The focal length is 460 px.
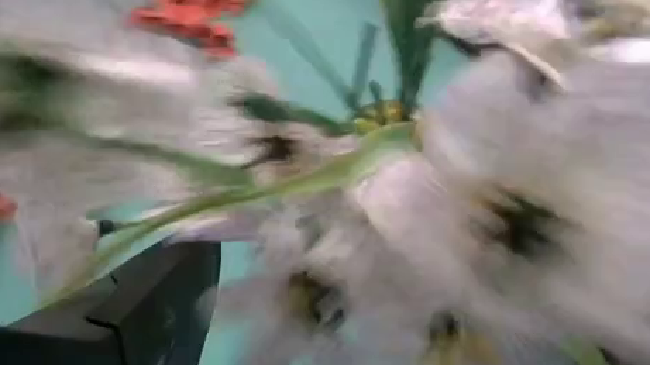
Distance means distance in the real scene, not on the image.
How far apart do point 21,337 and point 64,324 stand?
2.0 cm

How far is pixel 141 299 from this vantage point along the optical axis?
6.4 centimetres

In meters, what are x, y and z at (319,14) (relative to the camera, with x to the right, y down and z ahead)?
(-0.005, -0.150, 0.401)

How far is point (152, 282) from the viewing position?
70 mm

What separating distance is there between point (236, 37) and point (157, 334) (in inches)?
14.20

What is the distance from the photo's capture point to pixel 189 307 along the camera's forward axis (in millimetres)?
83

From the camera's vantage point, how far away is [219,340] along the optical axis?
0.31 metres

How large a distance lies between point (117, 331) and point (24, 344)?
0.057 feet

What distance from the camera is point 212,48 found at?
0.38 meters

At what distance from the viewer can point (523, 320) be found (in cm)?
8.1

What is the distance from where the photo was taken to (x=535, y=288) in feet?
0.26

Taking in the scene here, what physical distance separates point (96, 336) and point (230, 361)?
27.2 cm

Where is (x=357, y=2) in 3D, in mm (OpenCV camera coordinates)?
(29, -163, 406)

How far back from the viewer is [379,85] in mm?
379

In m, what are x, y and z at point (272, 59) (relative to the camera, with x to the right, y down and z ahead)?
(-0.045, -0.106, 0.385)

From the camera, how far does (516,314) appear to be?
3.24 inches
